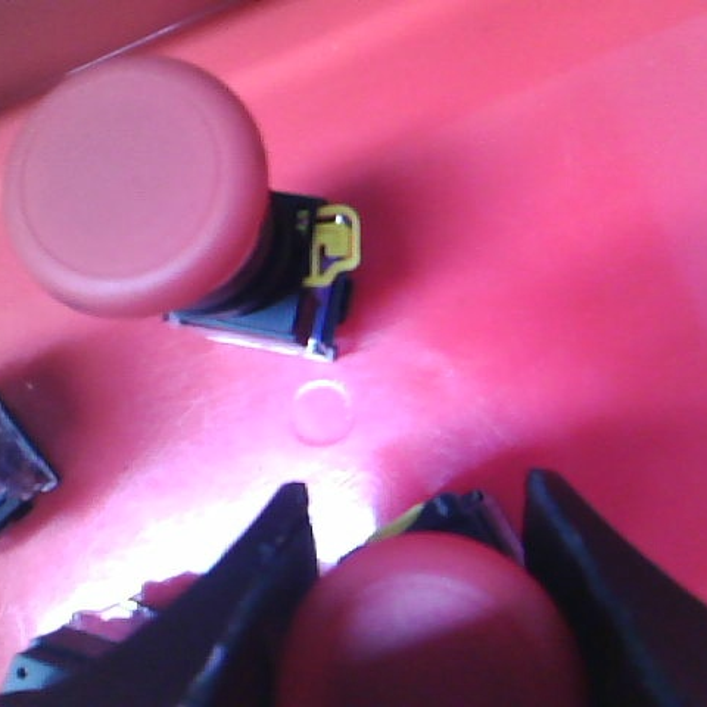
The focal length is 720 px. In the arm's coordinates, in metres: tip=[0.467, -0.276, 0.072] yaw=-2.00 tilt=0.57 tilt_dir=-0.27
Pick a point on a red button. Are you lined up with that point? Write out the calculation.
Red button: at (432, 619)
Where the gripper would land: (431, 535)
Offset right in the picture ~ 0.003 m
Offset up in the picture ~ -0.007 m
Picture right, in the arm's axes = (cos(yaw), sin(yaw)) = (cos(-2.00), sin(-2.00)) = (-0.416, -0.909)
Picture up, in the arm's axes = (-sin(yaw), cos(yaw)) = (0.909, -0.416)
Move = offset right * picture right + offset up * picture up = 0.003 * (-0.416, -0.909) + (-0.007) * (0.909, -0.416) = (-0.008, 0.000) m
Target = tip + move = (0.467, -0.276) + (-0.008, 0.000) = (0.459, -0.276) m
Distance to move = sqrt((-0.008)**2 + 0.000**2) = 0.008 m
Lined up (within 0.02 m)? 0.008 < 0.02, so yes
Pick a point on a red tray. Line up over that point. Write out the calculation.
Red tray: at (651, 221)
Where the gripper would land: (431, 535)
Offset right in the picture ~ 0.048 m
Offset up in the picture ~ 0.066 m
Picture right, in the arm's axes = (cos(yaw), sin(yaw)) = (cos(-2.00), sin(-2.00)) = (-0.416, -0.909)
Picture up, in the arm's axes = (-sin(yaw), cos(yaw)) = (0.909, -0.416)
Move = offset right * picture right + offset up * picture up = 0.048 * (-0.416, -0.909) + 0.066 * (0.909, -0.416) = (0.040, -0.071) m
Target = tip + move = (0.467, -0.276) + (0.040, -0.071) = (0.507, -0.347) m
Distance to move = sqrt(0.040**2 + (-0.071)**2) = 0.081 m
Lined up before moving (within 0.02 m)? 0.081 >= 0.02, so no
